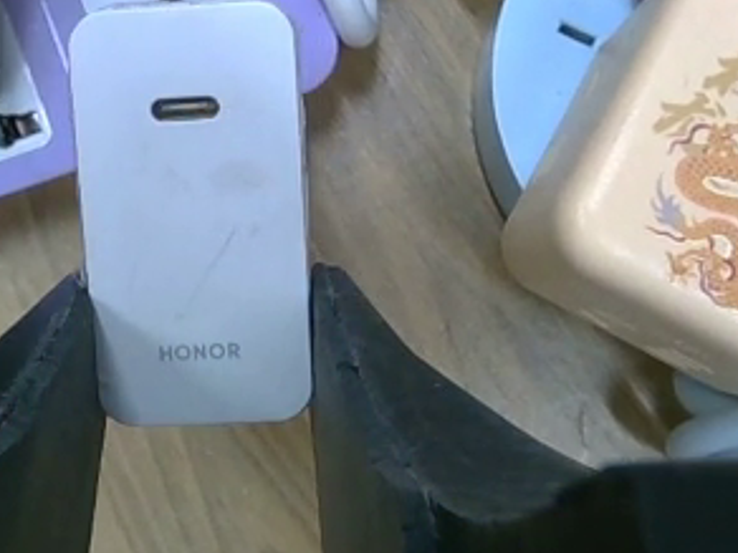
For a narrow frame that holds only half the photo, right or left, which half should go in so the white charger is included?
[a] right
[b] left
b
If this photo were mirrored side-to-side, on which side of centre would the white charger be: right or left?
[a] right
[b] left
a
